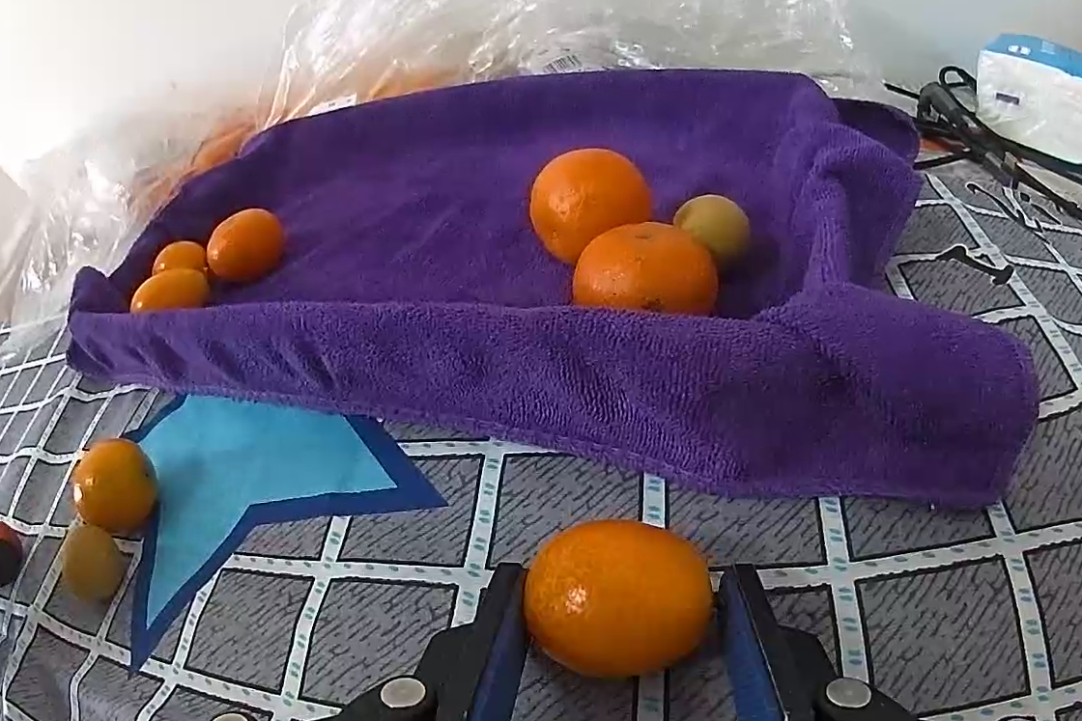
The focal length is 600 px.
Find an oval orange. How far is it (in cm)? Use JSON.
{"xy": [619, 598], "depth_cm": 10.2}
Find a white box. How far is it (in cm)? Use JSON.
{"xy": [1044, 97], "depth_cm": 24.1}
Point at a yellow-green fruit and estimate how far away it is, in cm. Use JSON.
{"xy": [713, 229], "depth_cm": 17.7}
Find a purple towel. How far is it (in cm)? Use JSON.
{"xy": [469, 362], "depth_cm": 14.6}
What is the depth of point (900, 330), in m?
0.117
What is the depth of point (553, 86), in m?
0.275
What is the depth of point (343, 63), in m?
0.342
